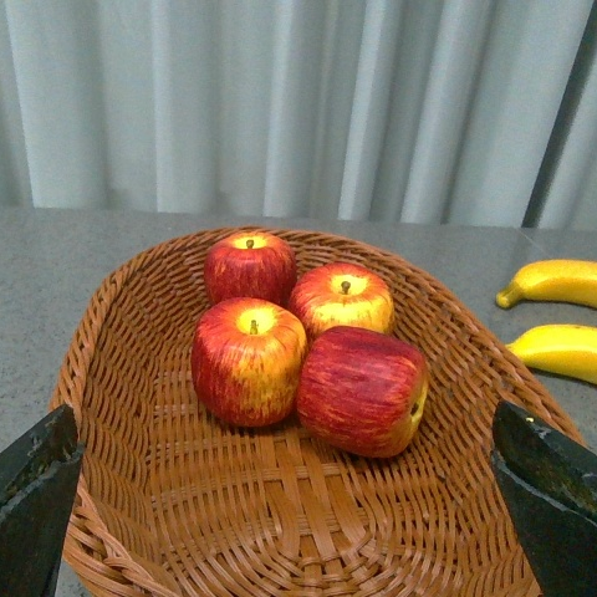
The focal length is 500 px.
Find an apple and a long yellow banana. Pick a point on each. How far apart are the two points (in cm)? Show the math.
Apple: pixel (362, 391), depth ≈ 24.2 cm
Long yellow banana: pixel (586, 353), depth ≈ 34.9 cm
Difference in the image plane ≈ 18.8 cm
Depth difference = 34.9 − 24.2 = 10.7 cm
Total distance = √(difference in the image plane² + depth difference²) = √(18.8² + 10.7²) = 21.6 cm
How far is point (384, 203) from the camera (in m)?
0.67
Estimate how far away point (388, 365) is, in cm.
24.4
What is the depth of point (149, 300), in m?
0.37
